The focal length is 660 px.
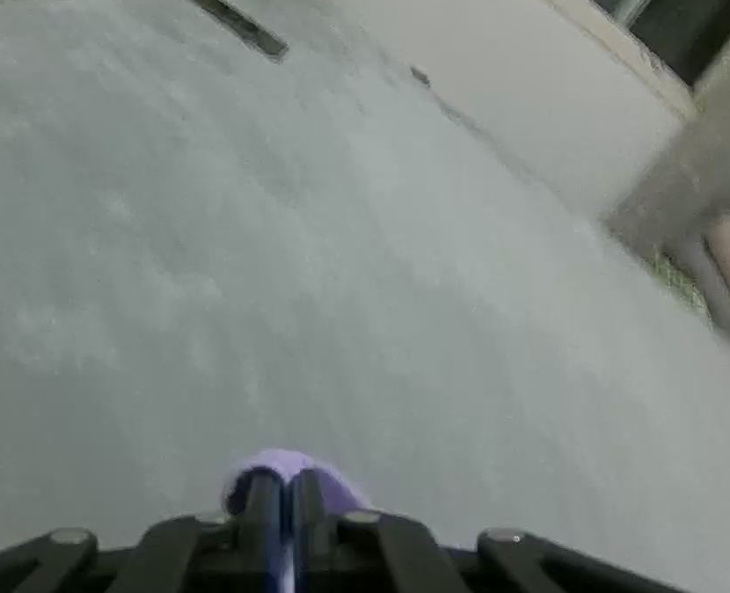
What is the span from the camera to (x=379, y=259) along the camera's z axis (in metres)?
0.531

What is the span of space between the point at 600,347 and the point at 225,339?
0.546 m

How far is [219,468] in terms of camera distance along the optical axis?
26.5 centimetres

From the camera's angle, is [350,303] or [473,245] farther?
[473,245]

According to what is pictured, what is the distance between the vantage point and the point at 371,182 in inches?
26.40

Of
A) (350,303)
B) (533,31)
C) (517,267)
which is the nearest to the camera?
(350,303)

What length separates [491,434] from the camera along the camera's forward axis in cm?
43.4

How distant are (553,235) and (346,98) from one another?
398mm

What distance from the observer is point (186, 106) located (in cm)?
52.8

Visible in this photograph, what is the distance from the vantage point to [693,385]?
93.9 centimetres

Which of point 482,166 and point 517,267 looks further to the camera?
point 482,166

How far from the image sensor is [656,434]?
0.655 m

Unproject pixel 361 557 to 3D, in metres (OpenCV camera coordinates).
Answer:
(0.000, 0.041, 0.099)

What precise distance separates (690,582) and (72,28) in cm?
71.4

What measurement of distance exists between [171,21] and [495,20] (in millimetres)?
1912

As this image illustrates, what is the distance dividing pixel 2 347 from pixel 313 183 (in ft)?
1.228

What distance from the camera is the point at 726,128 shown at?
2192 millimetres

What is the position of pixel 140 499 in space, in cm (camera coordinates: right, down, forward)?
(-8.3, 7.6, 22.7)

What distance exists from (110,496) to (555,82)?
2491 mm

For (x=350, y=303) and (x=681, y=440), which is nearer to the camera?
(x=350, y=303)

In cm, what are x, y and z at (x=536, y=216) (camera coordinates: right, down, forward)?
(28.3, -13.2, 105.1)

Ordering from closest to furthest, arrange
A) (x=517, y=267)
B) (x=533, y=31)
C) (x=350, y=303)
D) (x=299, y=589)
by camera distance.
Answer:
(x=299, y=589) < (x=350, y=303) < (x=517, y=267) < (x=533, y=31)

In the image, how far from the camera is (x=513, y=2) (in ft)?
7.448
